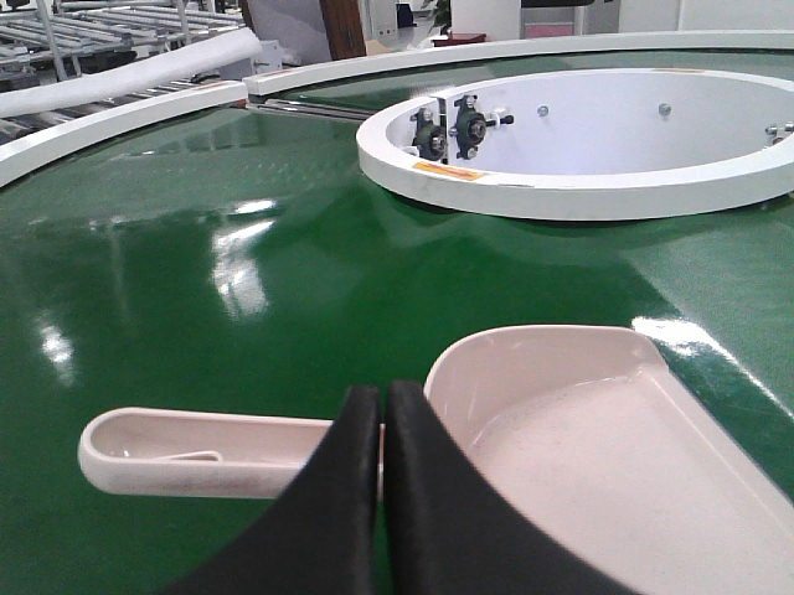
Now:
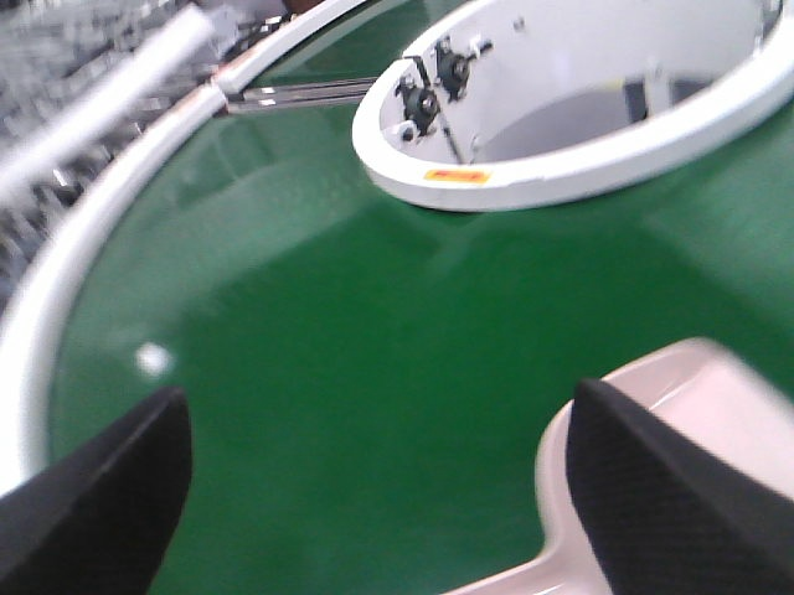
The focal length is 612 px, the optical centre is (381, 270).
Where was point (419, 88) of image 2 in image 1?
[435, 125]
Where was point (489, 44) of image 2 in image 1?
[510, 118]
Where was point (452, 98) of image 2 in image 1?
[460, 155]
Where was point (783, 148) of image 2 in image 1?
[774, 227]
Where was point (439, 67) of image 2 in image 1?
[459, 119]
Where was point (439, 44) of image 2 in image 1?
[466, 98]
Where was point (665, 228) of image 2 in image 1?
[640, 258]
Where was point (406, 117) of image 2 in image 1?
[413, 143]
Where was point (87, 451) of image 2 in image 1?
on the gripper
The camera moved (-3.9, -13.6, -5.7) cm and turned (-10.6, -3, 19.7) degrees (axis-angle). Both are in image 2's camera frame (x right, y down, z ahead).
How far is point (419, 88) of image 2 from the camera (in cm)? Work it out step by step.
Match in image 1: (435, 125)
Lens distortion: small
Without the rotation = (435, 125) rotated by (10.6, 3, -19.7) degrees = (395, -17)
Shift in y = -17 - 88 = -105 px
Pixels from centre = -17 - 270 = -287 px
Depth = (focal length * move down - pixels from centre * move ahead) / shift = (612 * (-13.6) - (-287) * (-5.7)) / (-105) = (-8323.2 - 1635.9) / (-105) = -9959.1 / (-105) = 94.8 cm
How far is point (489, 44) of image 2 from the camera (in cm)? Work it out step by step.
Match in image 1: (510, 118)
Lens distortion: small
Without the rotation = (510, 118) rotated by (10.6, 3, -19.7) degrees = (470, -54)
Shift in y = -54 - 44 = -98 px
Pixels from centre = -54 - 270 = -324 px
Depth = (focal length * move down - pixels from centre * move ahead) / shift = (612 * (-13.6) - (-324) * (-5.7)) / (-98) = (-8323.2 - 1846.8) / (-98) = -10170 / (-98) = 103.8 cm
